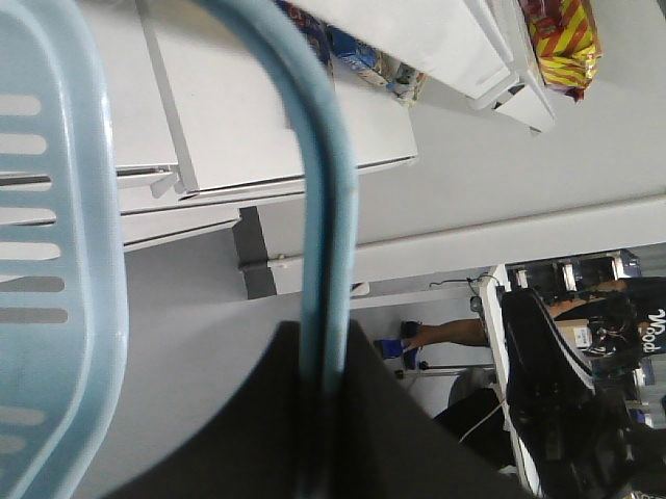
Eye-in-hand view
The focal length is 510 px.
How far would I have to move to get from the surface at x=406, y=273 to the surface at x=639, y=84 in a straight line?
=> ~696 millimeters
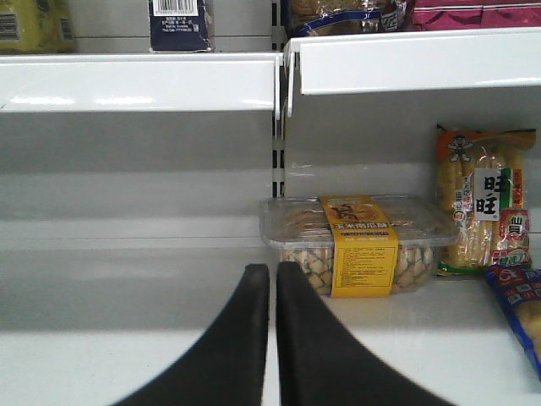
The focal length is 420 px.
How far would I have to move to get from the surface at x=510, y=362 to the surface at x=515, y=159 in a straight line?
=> ~267 millimeters
